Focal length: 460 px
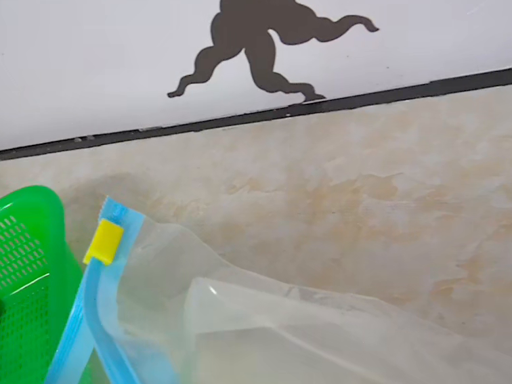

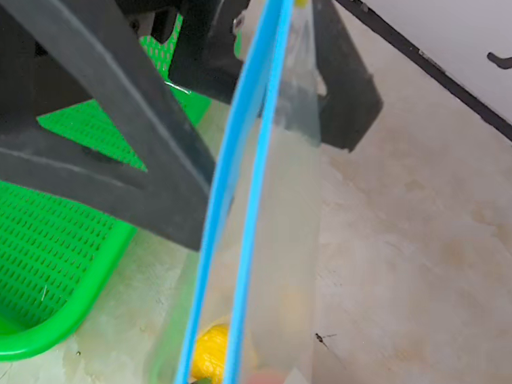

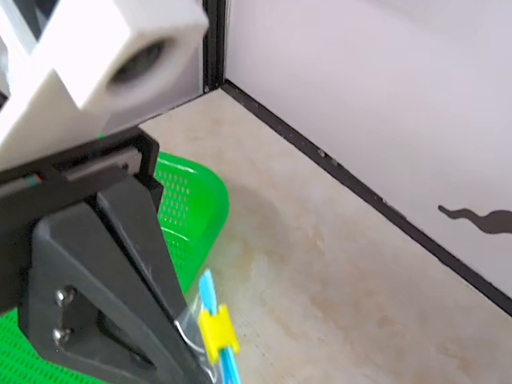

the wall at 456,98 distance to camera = 0.58m
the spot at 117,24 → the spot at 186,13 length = 0.02m
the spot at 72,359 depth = 0.16m
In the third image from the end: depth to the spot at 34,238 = 0.47m
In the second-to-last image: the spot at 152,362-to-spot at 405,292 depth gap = 0.07m
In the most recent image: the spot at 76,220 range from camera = 0.14m
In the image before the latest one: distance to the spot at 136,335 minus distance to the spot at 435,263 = -0.07m
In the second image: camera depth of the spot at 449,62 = 0.60m
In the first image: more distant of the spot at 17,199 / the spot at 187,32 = The spot at 187,32
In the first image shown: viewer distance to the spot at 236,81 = 0.57m
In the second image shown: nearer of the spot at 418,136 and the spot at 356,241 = The spot at 356,241
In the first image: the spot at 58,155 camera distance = 0.65m
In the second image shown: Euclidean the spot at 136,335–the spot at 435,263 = 0.28m
